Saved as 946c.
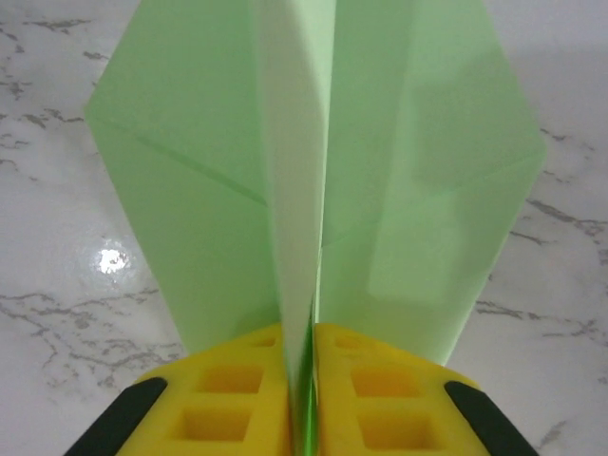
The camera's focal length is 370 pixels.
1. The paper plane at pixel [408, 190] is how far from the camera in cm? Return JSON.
{"value_cm": 9}
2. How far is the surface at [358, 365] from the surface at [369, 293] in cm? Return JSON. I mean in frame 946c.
{"value_cm": 3}
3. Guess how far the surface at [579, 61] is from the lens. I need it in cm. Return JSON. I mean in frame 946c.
{"value_cm": 9}
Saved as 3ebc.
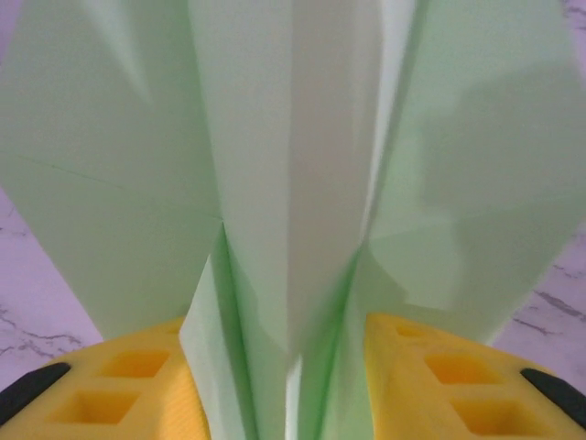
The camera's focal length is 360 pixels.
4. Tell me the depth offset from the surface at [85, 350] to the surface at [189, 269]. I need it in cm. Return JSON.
{"value_cm": 2}
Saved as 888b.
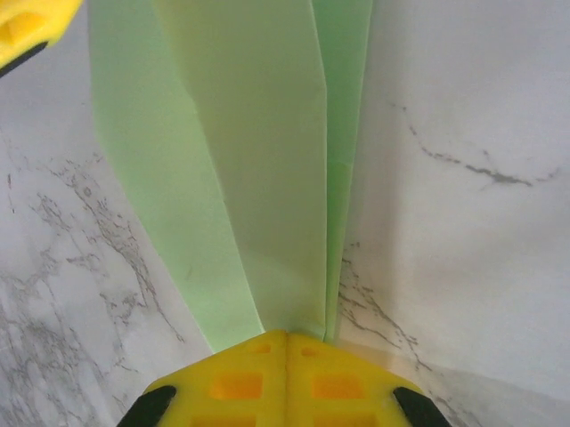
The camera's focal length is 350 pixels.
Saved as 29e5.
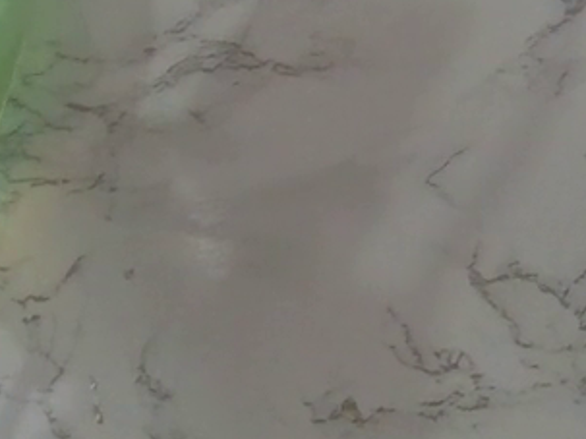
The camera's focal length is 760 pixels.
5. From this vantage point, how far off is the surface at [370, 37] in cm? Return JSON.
{"value_cm": 23}
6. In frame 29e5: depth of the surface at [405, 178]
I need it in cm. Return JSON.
{"value_cm": 21}
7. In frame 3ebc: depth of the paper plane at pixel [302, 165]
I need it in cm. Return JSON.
{"value_cm": 8}
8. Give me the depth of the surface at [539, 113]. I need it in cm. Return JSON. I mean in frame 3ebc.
{"value_cm": 9}
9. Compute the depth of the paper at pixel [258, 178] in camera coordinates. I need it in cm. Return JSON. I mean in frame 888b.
{"value_cm": 9}
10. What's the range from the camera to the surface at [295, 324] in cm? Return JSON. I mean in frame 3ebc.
{"value_cm": 8}
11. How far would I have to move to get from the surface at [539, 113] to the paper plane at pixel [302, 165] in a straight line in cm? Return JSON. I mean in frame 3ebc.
{"value_cm": 6}
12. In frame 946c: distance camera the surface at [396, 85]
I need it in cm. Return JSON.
{"value_cm": 9}
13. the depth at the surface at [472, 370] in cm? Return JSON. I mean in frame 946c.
{"value_cm": 10}
